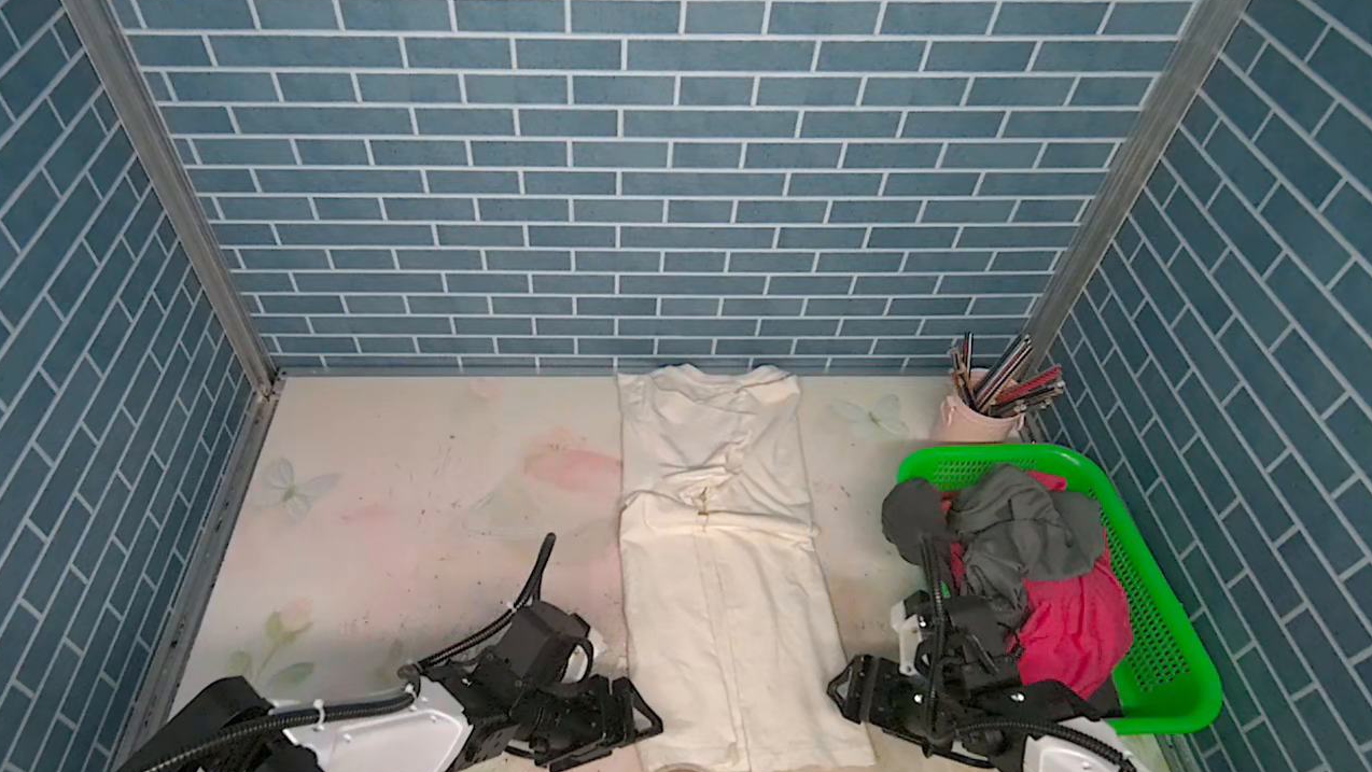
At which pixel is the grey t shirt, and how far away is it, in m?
(1022, 528), 0.909 m
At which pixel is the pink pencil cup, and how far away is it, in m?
(957, 421), 1.062 m
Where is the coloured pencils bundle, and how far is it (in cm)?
(1003, 386), 107.7 cm
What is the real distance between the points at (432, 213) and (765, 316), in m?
0.501
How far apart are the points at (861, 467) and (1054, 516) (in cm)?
27.6
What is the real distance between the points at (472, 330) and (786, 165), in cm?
51.4
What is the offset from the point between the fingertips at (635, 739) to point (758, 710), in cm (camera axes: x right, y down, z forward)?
14.0, -1.5, 4.8
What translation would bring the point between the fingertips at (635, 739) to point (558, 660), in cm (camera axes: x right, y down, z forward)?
-7.4, -12.0, -13.1
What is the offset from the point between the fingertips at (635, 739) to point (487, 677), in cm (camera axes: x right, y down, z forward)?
-13.6, -10.8, -14.3
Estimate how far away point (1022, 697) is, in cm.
62.9
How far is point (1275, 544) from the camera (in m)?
0.794
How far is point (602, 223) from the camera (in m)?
1.061
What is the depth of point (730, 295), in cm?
115.6
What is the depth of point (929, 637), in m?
0.707
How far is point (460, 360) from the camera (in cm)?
126.7
